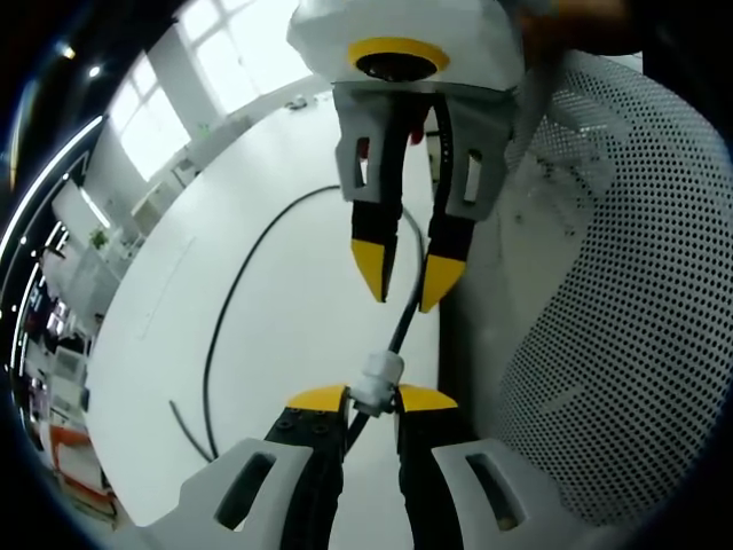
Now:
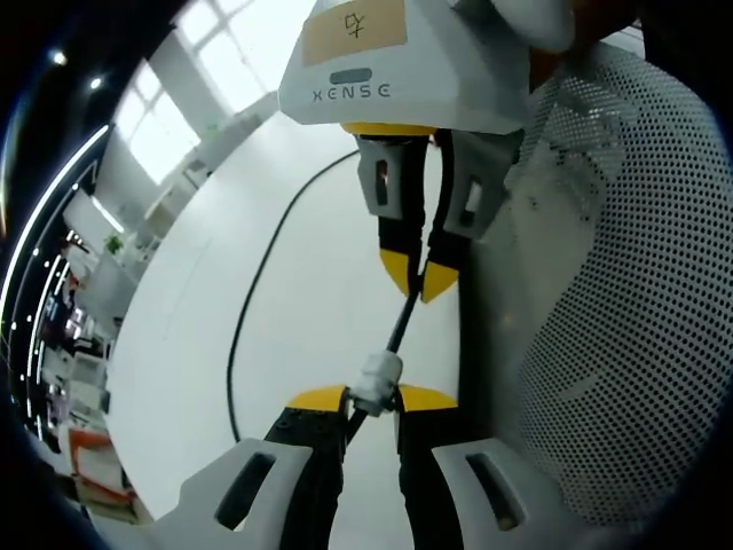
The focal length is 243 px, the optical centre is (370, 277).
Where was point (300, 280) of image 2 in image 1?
[280, 286]
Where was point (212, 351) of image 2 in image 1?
[190, 353]
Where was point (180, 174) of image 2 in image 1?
[169, 172]
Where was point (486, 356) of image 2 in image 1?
[466, 369]
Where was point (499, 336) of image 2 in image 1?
[481, 349]
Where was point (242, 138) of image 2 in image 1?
[231, 139]
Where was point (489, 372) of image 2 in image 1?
[469, 386]
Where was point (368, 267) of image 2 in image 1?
[349, 276]
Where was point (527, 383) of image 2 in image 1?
[508, 396]
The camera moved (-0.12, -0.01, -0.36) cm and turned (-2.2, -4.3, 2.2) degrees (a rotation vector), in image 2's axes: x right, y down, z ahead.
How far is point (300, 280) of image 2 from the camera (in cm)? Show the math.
Same point in image 1: (280, 286)
Lens distortion: small
With the camera's turn undone = (280, 286) rotated by (2.2, 4.3, -2.2) degrees = (301, 280)
Parallax in x = 301 - 300 = 1 px, too small to triangulate
Depth ≈ 31.5 cm
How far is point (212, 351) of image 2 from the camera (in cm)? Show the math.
Same point in image 1: (190, 353)
Lens distortion: too large to triangulate
Depth ≈ 30.3 cm
